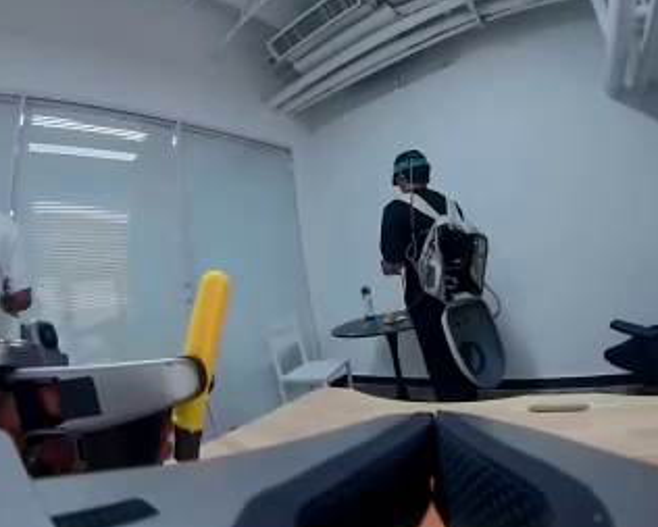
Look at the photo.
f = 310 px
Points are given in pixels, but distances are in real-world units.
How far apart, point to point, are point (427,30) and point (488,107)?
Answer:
The distance is about 70 cm.
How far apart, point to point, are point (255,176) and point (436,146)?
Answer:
The distance is about 148 cm.
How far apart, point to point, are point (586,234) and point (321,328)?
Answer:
The distance is about 230 cm.
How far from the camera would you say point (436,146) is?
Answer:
About 215 cm.
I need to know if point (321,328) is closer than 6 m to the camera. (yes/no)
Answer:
yes
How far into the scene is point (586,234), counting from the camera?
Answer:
It's roughly 147 cm from the lens.
